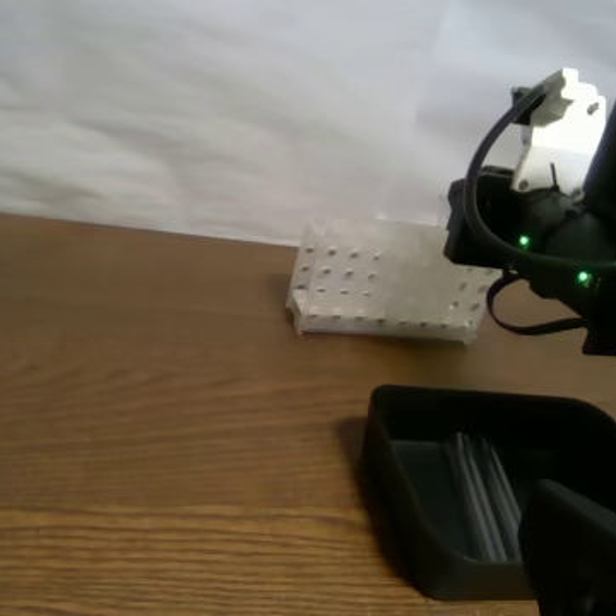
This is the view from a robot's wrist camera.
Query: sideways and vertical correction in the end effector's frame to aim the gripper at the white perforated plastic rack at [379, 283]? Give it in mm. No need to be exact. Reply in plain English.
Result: Shift 93 mm to the right and 126 mm down.
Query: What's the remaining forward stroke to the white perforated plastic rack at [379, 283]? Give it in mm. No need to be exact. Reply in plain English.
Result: Approx. 389 mm.
